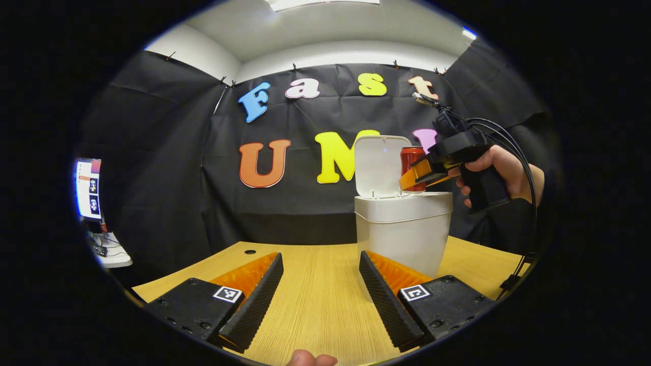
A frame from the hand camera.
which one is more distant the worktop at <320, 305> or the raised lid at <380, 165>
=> The raised lid.
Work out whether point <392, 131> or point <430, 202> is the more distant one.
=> Point <392, 131>.
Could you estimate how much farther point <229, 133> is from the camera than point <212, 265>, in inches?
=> 15.9 inches.
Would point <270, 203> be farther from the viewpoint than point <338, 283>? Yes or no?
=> Yes.
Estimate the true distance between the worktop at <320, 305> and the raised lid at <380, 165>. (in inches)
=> 16.8 inches.
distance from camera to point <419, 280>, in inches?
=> 3.1 inches.
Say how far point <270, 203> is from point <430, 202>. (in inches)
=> 27.8 inches.
